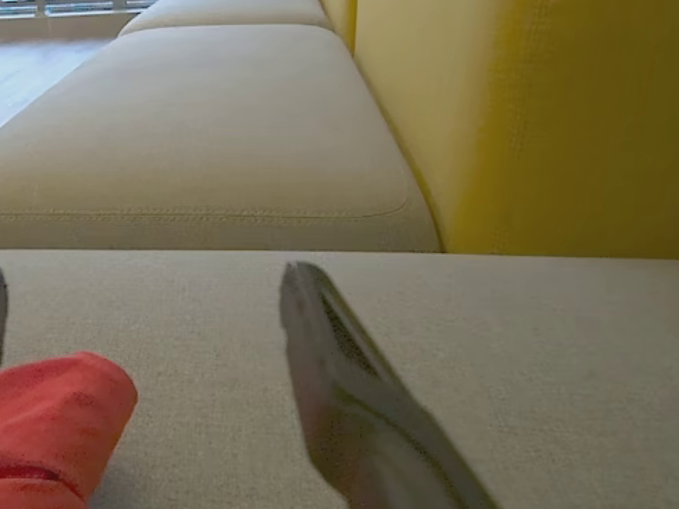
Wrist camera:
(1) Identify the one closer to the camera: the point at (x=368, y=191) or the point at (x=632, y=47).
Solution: Closer: the point at (x=632, y=47)
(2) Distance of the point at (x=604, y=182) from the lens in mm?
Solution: About 645 mm from the camera.
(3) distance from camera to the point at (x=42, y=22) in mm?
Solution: Its depth is about 3684 mm.
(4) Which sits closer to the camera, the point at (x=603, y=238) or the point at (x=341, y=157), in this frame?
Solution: The nearer one is the point at (x=603, y=238).
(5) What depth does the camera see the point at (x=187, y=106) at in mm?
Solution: Its depth is about 928 mm.
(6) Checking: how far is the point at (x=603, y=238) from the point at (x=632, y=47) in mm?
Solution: Around 159 mm, point to point.
